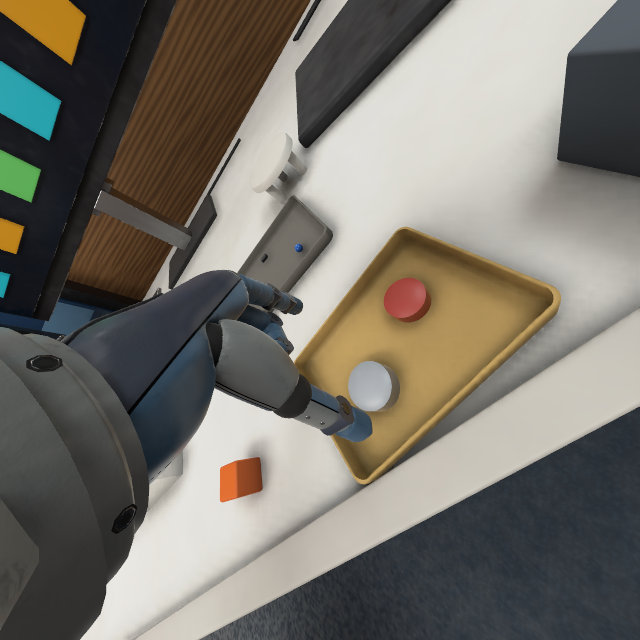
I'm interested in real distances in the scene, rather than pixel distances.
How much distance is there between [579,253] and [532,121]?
4.87 inches

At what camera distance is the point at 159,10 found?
0.452 metres

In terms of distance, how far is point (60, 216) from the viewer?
582 millimetres

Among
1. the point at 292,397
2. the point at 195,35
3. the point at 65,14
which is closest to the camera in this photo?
the point at 292,397

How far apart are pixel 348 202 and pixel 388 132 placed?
97 millimetres

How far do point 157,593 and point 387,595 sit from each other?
0.828 m

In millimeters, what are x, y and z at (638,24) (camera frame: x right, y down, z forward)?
(138, -128, 99)

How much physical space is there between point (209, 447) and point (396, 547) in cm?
85.4

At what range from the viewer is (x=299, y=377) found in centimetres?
9.6

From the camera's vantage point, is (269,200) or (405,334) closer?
(405,334)

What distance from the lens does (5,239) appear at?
1.859 feet

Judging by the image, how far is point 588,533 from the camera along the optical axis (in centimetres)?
55.0

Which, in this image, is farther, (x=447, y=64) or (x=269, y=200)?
(x=269, y=200)

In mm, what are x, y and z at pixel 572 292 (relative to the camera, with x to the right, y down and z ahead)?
(154, -17, 139)

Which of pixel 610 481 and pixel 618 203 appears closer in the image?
pixel 618 203

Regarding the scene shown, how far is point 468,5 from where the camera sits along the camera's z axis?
264 mm

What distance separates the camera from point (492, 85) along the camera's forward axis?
0.703 feet

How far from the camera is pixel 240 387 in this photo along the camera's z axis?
0.255ft

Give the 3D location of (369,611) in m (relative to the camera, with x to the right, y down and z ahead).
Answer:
(0.170, 1.004, 0.788)

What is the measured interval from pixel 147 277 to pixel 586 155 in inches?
75.79

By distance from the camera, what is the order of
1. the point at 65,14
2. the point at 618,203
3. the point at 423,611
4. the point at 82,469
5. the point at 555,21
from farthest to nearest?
the point at 423,611 → the point at 65,14 → the point at 555,21 → the point at 618,203 → the point at 82,469

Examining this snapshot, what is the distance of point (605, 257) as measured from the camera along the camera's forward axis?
0.441ft

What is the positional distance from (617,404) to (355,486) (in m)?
0.169
